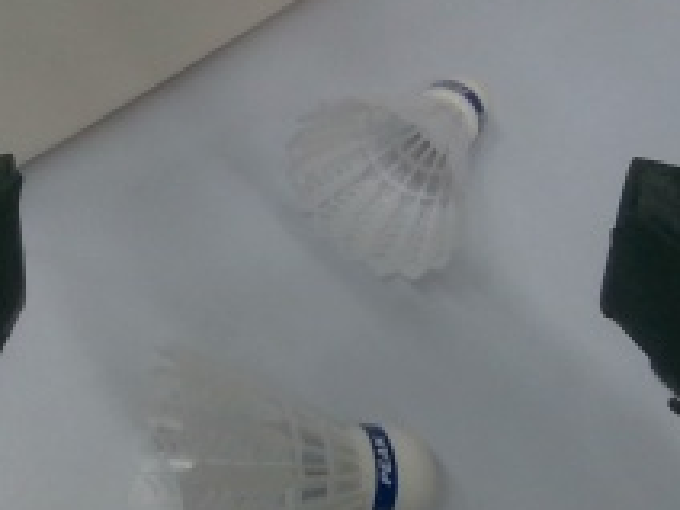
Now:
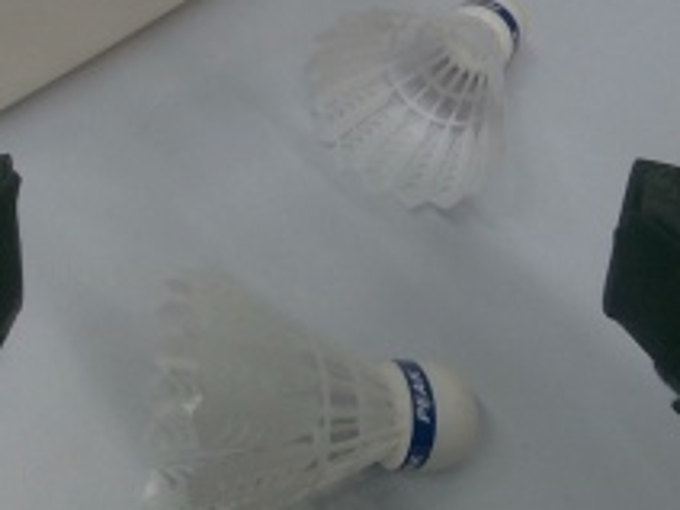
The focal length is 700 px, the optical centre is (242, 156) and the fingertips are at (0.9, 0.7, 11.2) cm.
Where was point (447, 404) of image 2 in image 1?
[409, 467]
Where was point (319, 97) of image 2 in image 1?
[300, 169]
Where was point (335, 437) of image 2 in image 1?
[305, 499]
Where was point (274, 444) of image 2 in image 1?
[250, 503]
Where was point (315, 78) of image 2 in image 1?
[298, 152]
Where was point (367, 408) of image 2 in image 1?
[335, 472]
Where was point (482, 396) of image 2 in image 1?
[443, 456]
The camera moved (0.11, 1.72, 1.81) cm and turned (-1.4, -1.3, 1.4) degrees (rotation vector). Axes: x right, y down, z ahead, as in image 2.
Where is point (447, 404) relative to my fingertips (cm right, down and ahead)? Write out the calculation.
Same point in image 1: (409, 467)
Lens distortion: small
With the camera's turn undone = (409, 467) rotated by (1.4, 1.3, -1.4) degrees = (431, 444)
Parallax in y = 444 − 404 = 40 px
Pixels from centre = 444 − 156 = 288 px
Depth = (focal length × move down − pixels from centre × move ahead) / parallax = (700 × 1.72 − 288 × 1.81) / 40 = (1204 − 521.28) / 40 = 682.72 / 40 = 17.1 cm
Right of the camera = (x − centre x) × depth / focal length = (447 − 242) × 17.1 / 700 = 5.0 cm
Down from the camera = (y − centre y) × depth / focal length = (404 − 156) × 17.1 / 700 = 6.1 cm
From the fingertips = (right, down, depth) − fingertips = (5.0, 6.1, 17.1) − (0.9, 0.7, 11.2) = (4.1, 5.4, 5.9) cm
Between the fingers? no
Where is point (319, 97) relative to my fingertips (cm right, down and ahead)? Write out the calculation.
Same point in image 1: (300, 169)
Lens distortion: small
With the camera's turn undone = (300, 169) rotated by (1.4, 1.3, -1.4) degrees = (316, 150)
Parallax in y = 150 − 97 = 53 px
Pixels from centre = 150 − 156 = -6 px
Depth = (focal length × move down − pixels from centre × move ahead) / parallax = (700 × 1.72 − (-6) × 1.81) / 53 = (1204 − (-10.86)) / 53 = 1214.86 / 53 = 22.9 cm
Right of the camera = (x − centre x) × depth / focal length = (319 − 242) × 22.9 / 700 = 2.5 cm
Down from the camera = (y − centre y) × depth / focal length = (97 − 156) × 22.9 / 700 = -1.9 cm
From the fingertips = (right, down, depth) − fingertips = (2.5, -1.9, 22.9) − (0.9, 0.7, 11.2) = (1.6, -2.6, 11.7) cm
Between the fingers? no
